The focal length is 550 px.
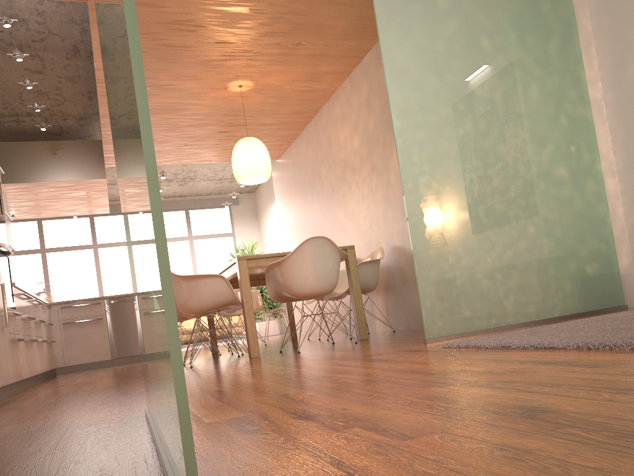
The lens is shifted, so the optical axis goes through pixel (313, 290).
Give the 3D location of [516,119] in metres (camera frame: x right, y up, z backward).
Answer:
(1.33, 1.11, -3.56)

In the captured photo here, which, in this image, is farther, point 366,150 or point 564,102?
point 366,150

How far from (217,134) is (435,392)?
6.31 m

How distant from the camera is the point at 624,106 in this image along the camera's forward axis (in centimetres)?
374

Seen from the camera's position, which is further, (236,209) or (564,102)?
(236,209)

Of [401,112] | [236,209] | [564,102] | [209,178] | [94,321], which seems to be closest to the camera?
[401,112]

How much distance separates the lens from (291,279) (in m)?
4.25

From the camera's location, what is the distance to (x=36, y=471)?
1216 millimetres

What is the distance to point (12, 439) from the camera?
5.78 ft

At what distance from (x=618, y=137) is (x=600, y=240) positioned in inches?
29.8

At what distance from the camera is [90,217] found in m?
11.8

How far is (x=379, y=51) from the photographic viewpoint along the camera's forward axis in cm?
528

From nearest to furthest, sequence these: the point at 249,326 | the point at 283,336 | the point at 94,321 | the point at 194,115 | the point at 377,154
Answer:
the point at 249,326 → the point at 377,154 → the point at 194,115 → the point at 94,321 → the point at 283,336

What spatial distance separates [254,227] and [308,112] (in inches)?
250

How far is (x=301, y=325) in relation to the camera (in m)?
4.26

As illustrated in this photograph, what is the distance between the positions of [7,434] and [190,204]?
1102 centimetres

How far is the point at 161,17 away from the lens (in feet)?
14.3

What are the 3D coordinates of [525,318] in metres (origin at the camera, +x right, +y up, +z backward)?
(1.34, -0.17, -3.44)

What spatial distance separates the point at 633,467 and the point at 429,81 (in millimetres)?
3080

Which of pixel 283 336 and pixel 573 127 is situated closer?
pixel 573 127

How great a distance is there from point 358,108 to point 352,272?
2.14 m

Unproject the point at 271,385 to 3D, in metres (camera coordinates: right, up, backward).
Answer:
(-0.17, -0.38, -2.22)

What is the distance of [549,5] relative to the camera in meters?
3.75
